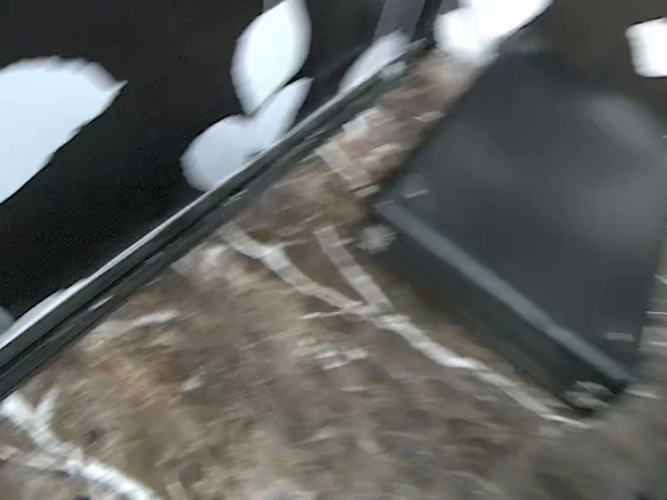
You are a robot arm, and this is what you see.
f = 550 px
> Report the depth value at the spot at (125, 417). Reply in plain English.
The depth is 12.2 inches.
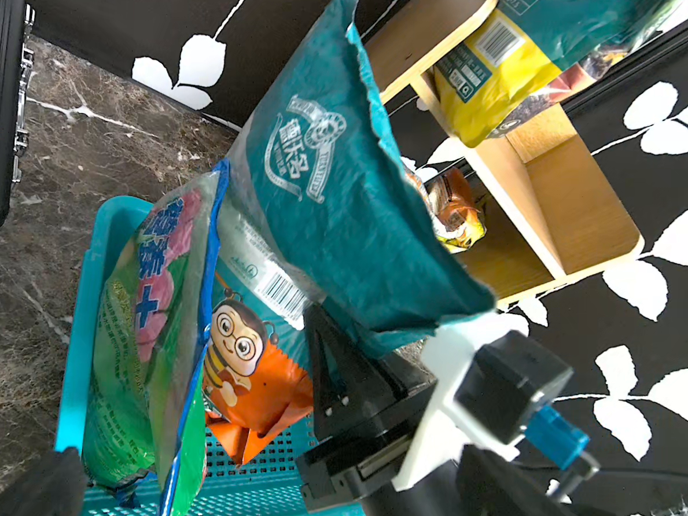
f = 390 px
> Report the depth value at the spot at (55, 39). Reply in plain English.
The depth is 17.4 inches.
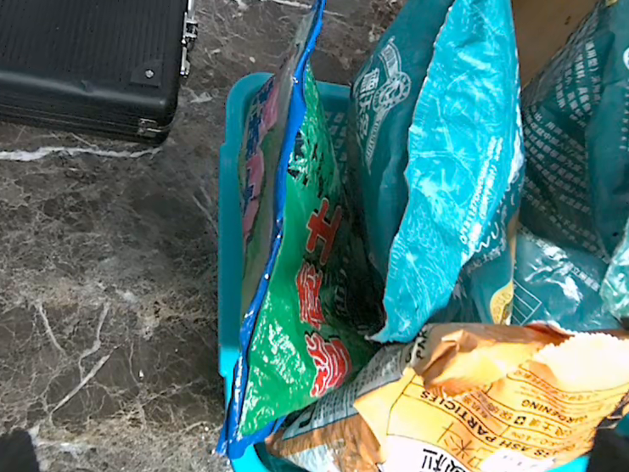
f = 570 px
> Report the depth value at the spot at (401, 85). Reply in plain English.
The depth is 10.5 inches.
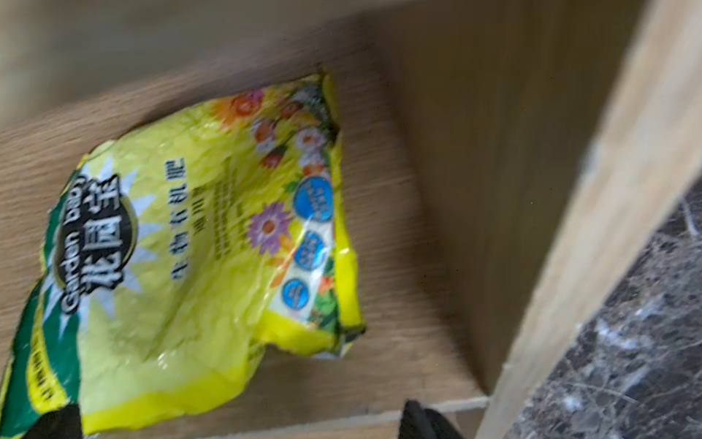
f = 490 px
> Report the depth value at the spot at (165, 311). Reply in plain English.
The depth is 5.6 inches.
